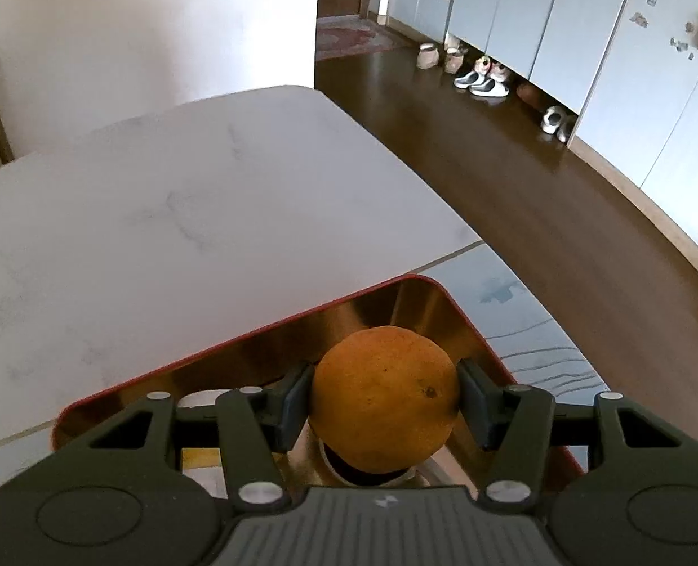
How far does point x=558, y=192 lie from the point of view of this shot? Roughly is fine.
Close to 1529 millimetres.
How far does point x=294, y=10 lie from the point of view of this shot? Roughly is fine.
Close to 947 millimetres.
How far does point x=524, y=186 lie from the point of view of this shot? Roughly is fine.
Close to 1530 millimetres.
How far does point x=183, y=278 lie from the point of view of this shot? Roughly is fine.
Close to 269 millimetres.
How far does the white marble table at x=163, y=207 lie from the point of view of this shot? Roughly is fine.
Close to 307 millimetres.
